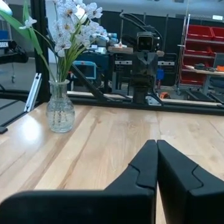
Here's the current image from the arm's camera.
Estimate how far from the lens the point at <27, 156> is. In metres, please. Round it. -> 0.44 metres
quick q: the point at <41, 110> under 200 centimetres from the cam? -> yes
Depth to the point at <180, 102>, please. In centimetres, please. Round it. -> 80 centimetres
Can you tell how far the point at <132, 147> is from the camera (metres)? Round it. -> 0.49 metres
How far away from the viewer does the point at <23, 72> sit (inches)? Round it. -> 191 inches
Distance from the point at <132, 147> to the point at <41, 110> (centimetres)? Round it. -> 37 centimetres
